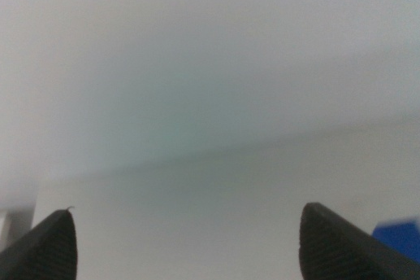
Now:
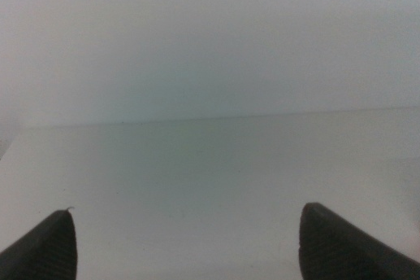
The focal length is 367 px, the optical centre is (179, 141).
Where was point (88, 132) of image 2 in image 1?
[99, 188]
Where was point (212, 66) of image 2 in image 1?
[196, 125]
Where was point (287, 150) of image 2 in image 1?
[262, 200]
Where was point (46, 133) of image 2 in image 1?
[63, 192]
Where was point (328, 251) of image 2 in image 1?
on the gripper
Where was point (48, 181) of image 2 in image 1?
hidden
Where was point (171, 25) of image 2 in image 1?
[159, 102]
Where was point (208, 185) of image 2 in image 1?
[201, 249]
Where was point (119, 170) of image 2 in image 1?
[130, 236]
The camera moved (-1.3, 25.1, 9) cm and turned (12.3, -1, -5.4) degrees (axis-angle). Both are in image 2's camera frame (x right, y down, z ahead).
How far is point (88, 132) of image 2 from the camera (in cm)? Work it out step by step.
Match in image 1: (99, 188)
Lens distortion: small
With the camera's turn undone = (99, 188) rotated by (-12.3, 1, 5.4) degrees = (94, 263)
Shift in y = 263 − 132 = 131 px
Pixels from centre = 263 − 141 = 122 px
Depth = (focal length × move down − pixels from centre × move ahead) / shift = (367 × 25.1 − 122 × 9) / 131 = (9211.7 − 1098) / 131 = 8113.7 / 131 = 61.9 cm
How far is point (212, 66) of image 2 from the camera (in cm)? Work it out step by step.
Match in image 1: (196, 125)
Lens distortion: small
With the camera's turn undone = (196, 125) rotated by (-12.3, 1, 5.4) degrees = (200, 206)
Shift in y = 206 − 66 = 140 px
Pixels from centre = 206 − 141 = 65 px
Depth = (focal length × move down − pixels from centre × move ahead) / shift = (367 × 25.1 − 65 × 9) / 140 = (9211.7 − 585) / 140 = 8626.7 / 140 = 61.6 cm
